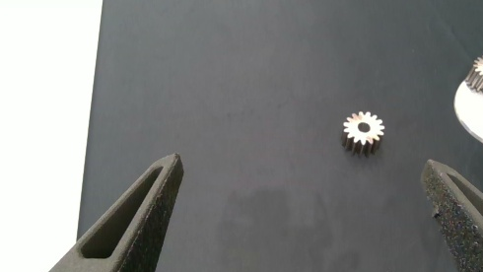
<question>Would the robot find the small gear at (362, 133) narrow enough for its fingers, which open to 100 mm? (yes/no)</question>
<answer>Yes.</answer>
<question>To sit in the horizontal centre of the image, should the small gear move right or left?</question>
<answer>left</answer>
